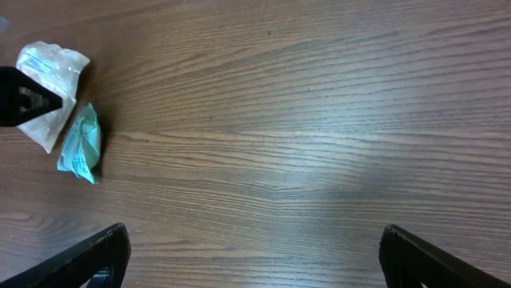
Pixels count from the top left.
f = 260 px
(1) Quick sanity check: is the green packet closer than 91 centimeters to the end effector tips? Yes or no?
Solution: Yes
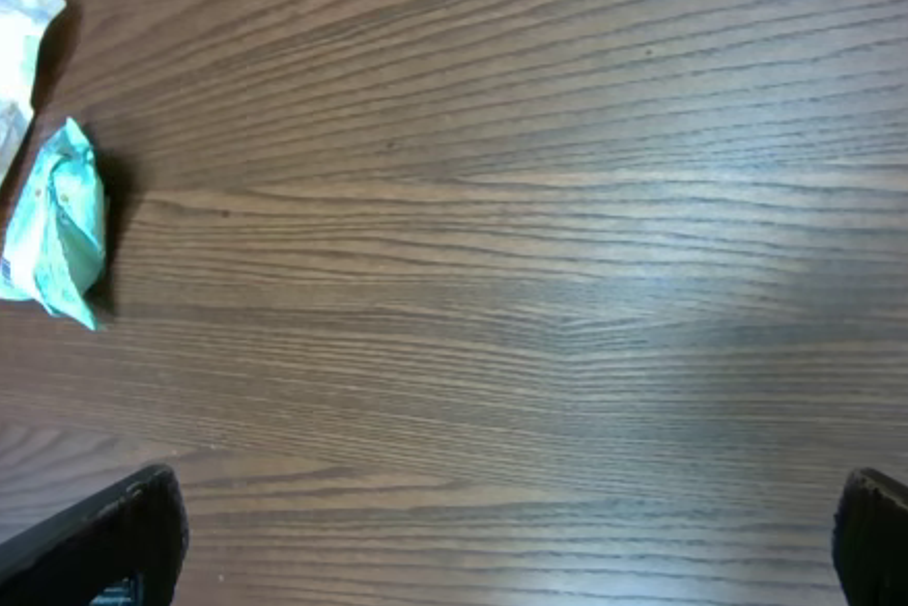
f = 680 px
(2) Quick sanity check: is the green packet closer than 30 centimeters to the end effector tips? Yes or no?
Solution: No
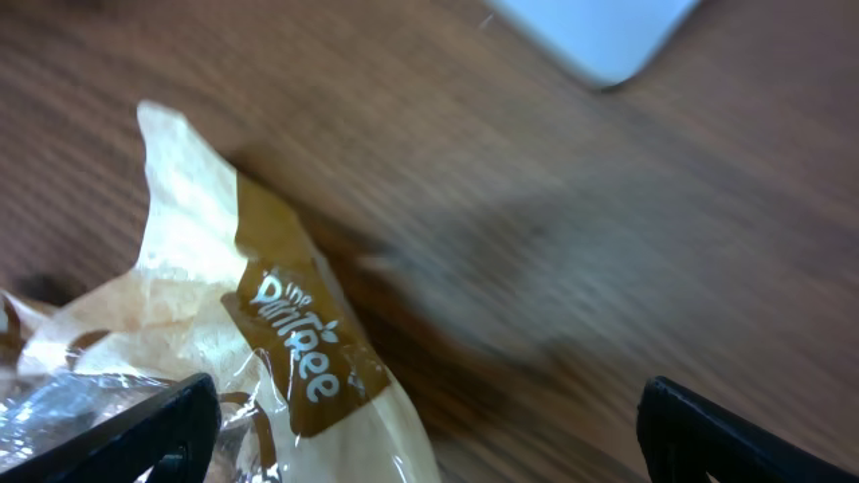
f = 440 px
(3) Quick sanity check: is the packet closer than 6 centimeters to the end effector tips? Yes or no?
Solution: No
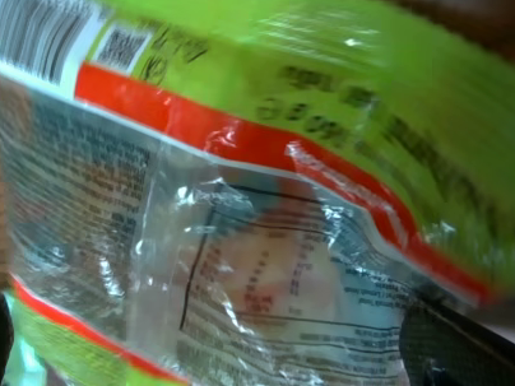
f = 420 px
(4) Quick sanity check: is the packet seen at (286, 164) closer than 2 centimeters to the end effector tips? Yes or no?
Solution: No
